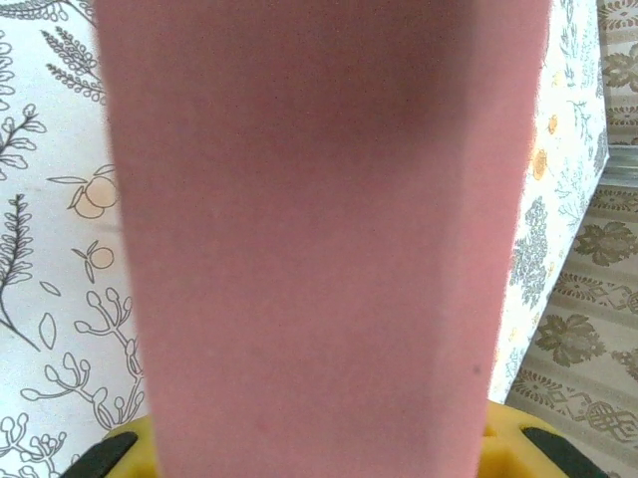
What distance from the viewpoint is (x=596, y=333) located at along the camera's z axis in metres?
0.45

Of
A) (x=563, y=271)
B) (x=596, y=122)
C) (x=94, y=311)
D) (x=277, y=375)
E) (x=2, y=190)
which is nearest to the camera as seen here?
(x=277, y=375)

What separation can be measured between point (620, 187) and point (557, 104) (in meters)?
0.27

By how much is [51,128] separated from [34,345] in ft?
0.21

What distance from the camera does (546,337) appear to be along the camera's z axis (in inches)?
18.95

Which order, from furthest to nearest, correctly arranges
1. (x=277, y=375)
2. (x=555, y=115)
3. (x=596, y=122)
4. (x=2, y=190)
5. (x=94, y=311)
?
(x=596, y=122), (x=555, y=115), (x=94, y=311), (x=2, y=190), (x=277, y=375)

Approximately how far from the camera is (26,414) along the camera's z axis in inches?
4.54

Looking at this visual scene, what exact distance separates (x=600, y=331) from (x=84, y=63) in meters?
0.55

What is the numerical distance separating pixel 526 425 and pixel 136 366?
0.403ft

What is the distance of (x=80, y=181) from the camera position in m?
0.11

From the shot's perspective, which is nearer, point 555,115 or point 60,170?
point 60,170

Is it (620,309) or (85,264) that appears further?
(620,309)

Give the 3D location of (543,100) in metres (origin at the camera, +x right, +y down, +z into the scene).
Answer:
(0.186, -0.116, 0.323)

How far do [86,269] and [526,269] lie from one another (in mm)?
378

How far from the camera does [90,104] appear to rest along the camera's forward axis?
110 millimetres

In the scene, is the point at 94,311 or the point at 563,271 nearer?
the point at 94,311

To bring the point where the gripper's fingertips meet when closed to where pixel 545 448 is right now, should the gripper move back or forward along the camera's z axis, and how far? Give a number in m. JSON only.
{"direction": "back", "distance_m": 0.036}

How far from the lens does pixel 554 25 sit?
0.31 m

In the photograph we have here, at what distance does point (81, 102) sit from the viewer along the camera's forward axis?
0.11 meters

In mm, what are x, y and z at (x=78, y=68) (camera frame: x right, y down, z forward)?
(-68, -47, 107)

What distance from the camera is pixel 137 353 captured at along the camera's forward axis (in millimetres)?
134

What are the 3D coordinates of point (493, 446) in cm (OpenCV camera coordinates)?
(2.6, 3.2, 5.8)

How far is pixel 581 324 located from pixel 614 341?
0.04 m

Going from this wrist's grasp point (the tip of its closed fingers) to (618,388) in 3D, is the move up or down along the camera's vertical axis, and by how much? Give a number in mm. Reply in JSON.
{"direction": "down", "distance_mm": 127}

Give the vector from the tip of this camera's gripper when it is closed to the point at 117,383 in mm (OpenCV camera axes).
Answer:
(-71, 14, 39)

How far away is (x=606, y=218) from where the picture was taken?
51.7 centimetres

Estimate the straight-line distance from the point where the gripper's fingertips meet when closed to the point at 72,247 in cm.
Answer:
8.5
